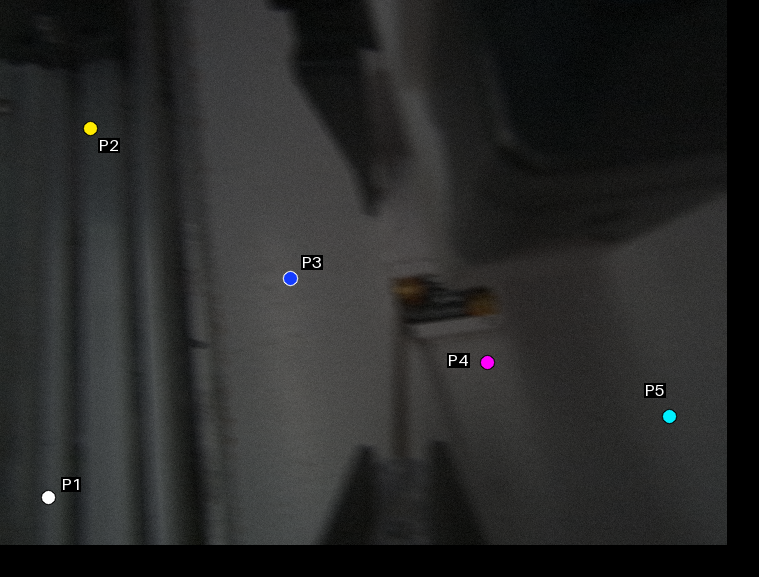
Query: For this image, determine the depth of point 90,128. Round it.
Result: about 0.20 metres
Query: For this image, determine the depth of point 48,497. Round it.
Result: about 0.15 metres
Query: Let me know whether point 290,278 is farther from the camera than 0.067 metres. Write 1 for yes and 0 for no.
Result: 1
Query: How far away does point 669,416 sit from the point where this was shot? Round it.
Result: about 0.13 metres
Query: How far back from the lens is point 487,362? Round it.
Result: about 0.14 metres
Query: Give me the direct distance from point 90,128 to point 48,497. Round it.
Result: about 0.18 metres
